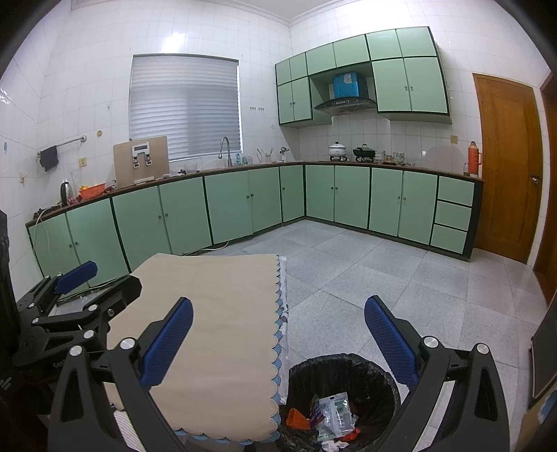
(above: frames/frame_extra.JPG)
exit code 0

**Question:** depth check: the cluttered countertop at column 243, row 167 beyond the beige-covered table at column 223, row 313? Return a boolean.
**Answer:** true

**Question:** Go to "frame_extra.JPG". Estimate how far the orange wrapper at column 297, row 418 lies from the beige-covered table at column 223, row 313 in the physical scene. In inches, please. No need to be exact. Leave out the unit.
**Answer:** 15

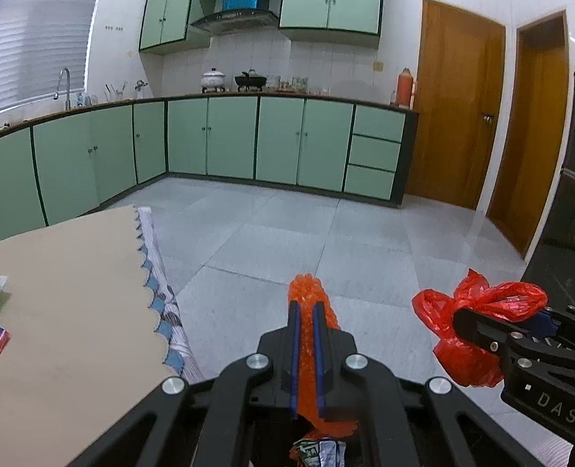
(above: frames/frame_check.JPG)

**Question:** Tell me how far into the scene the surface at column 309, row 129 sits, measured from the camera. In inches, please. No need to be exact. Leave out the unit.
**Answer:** 76

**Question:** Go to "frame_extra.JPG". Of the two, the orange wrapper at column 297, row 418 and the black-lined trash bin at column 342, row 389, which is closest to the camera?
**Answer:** orange wrapper

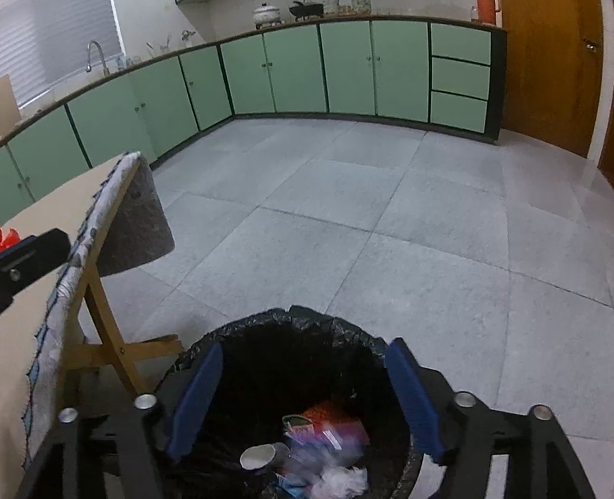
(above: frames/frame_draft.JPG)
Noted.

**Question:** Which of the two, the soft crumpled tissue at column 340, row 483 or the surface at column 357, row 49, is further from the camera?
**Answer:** surface at column 357, row 49

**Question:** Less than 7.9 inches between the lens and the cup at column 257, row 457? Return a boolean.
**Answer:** false

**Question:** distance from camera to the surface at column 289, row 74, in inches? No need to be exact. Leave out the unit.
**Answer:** 74

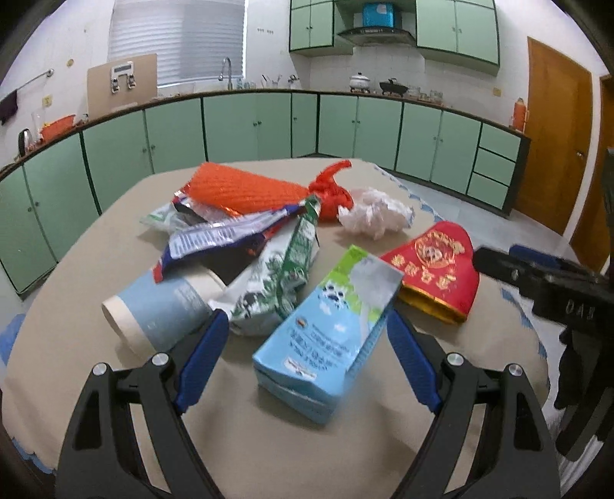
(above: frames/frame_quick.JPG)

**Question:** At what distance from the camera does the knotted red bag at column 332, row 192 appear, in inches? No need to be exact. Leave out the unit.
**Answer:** 11

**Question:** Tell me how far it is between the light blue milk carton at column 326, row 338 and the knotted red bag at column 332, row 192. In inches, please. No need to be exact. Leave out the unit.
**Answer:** 8

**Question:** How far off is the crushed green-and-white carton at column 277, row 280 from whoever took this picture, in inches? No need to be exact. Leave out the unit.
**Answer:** 5

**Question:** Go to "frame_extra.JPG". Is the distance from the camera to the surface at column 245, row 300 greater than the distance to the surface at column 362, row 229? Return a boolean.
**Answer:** false

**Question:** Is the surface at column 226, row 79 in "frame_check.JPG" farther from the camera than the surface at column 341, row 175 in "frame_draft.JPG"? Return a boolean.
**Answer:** true

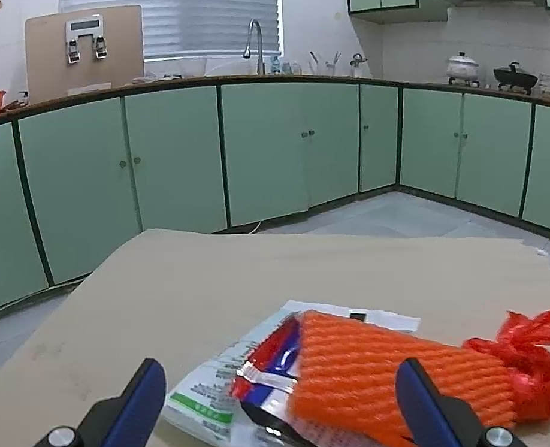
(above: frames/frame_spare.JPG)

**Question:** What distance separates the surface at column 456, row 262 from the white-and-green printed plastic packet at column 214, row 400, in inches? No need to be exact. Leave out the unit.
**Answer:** 12

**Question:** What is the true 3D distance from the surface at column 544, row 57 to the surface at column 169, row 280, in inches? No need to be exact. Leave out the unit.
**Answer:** 107

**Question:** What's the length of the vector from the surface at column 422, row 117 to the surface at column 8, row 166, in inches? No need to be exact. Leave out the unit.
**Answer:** 91

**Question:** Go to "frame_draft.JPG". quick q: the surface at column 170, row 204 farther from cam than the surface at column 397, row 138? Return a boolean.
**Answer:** false

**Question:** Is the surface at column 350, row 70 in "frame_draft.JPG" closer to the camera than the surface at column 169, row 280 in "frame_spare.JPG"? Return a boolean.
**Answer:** false

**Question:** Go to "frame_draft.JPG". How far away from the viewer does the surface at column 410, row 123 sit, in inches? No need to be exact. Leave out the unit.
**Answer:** 68

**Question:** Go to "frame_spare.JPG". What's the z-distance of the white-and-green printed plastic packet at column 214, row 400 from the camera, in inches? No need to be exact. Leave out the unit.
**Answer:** 7

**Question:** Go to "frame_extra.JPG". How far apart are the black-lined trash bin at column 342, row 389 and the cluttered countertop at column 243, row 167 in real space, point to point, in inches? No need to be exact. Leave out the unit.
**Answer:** 80

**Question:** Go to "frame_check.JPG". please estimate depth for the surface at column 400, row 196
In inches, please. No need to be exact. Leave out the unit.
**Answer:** 76

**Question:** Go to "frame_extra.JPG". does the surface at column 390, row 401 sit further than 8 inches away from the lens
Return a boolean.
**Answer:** true

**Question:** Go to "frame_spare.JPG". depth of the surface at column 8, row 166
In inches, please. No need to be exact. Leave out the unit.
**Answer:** 43

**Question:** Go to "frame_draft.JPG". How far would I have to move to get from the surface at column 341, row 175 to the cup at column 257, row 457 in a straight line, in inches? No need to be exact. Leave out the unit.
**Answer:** 47

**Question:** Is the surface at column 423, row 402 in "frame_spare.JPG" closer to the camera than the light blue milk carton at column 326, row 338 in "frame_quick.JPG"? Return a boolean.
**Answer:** true

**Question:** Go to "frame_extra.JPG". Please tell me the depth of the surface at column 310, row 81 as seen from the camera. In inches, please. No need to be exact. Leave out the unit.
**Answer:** 90

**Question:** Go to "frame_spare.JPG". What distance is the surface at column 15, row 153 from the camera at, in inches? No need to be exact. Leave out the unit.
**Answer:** 44

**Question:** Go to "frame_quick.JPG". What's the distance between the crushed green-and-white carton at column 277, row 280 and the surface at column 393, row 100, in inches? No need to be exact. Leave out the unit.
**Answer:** 89

